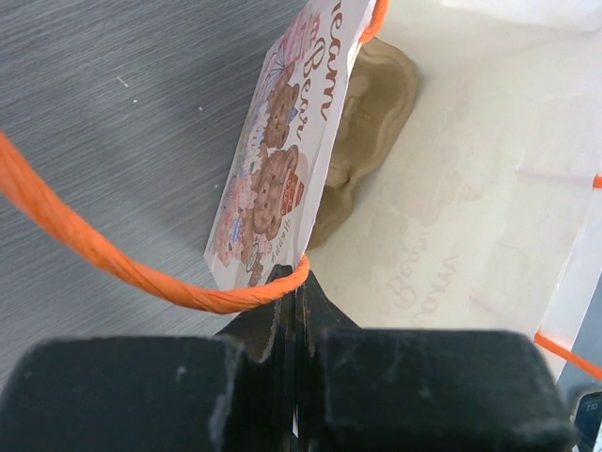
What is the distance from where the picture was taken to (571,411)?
24.54 inches

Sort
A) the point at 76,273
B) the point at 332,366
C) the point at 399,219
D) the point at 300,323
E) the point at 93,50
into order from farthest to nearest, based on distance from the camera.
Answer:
the point at 76,273 > the point at 93,50 > the point at 399,219 > the point at 300,323 > the point at 332,366

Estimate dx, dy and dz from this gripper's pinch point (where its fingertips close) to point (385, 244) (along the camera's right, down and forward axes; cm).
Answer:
(6.8, -0.6, 13.9)

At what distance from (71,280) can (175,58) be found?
8.75 inches

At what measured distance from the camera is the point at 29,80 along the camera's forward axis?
11.60 inches

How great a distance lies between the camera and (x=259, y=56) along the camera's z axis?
1.146ft

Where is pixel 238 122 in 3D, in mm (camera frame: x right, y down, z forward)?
(-61, -101, 357)

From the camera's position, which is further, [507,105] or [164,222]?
[164,222]

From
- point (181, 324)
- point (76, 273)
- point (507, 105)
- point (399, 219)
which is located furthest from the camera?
point (181, 324)

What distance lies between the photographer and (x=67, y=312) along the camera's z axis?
34.1cm

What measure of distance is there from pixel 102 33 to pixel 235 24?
11.2 centimetres

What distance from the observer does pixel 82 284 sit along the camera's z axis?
0.340 metres

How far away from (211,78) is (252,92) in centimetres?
4.0

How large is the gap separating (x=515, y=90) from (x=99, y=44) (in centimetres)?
31.7

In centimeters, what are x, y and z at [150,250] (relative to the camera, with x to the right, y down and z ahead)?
(-14.5, 2.1, 35.5)

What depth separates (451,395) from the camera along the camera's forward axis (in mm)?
31

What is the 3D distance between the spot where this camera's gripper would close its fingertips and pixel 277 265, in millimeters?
8

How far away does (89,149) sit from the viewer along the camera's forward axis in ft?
1.047

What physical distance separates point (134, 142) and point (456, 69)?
0.270 meters

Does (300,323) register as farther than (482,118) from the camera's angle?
No

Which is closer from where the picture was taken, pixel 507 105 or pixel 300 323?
pixel 300 323

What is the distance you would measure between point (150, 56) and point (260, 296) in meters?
0.300

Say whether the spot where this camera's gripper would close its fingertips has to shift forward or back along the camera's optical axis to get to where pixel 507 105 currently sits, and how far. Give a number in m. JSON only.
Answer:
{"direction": "forward", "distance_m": 0.072}

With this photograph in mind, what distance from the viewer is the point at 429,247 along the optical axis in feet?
0.818

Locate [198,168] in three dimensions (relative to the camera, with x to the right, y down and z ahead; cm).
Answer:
(-9.9, -5.7, 35.3)

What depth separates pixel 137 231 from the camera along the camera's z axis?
0.347 meters

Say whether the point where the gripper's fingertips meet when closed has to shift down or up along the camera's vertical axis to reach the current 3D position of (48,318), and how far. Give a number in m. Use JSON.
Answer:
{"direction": "down", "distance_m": 0.065}
